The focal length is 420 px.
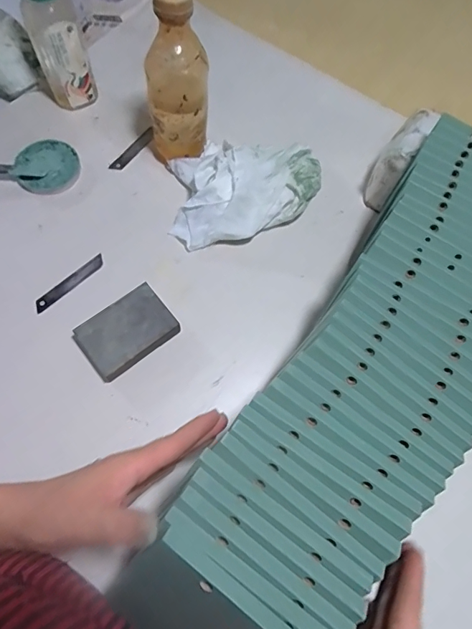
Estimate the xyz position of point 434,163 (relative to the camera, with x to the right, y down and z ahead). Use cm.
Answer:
(20.4, -15.5, 42.8)

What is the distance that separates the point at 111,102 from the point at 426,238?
503mm

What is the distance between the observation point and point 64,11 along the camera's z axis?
1.640ft

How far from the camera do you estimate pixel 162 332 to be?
1.527 feet

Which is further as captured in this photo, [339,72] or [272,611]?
[339,72]

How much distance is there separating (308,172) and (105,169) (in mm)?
274

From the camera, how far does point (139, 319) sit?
46.8cm

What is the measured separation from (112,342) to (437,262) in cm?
33.9

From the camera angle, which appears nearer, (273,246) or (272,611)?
(272,611)

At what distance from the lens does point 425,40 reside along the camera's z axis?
723 mm

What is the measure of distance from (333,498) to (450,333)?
0.174 m

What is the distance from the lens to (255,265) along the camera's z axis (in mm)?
531

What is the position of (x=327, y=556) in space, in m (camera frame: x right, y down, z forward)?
(0.064, 0.169, 0.292)

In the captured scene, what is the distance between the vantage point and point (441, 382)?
13.61 inches

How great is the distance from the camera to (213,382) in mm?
475

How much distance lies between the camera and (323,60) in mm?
687

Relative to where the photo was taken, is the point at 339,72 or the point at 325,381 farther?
the point at 339,72

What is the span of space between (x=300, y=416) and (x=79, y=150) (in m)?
0.478

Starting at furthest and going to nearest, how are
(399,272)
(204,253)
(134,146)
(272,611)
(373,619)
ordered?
1. (134,146)
2. (204,253)
3. (399,272)
4. (373,619)
5. (272,611)

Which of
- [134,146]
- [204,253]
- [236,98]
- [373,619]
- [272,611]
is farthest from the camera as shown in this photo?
[236,98]

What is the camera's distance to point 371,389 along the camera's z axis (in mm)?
336

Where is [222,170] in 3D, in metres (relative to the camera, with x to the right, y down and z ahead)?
(-0.017, -0.178, 0.513)

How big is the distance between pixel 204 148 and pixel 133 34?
29.0 centimetres
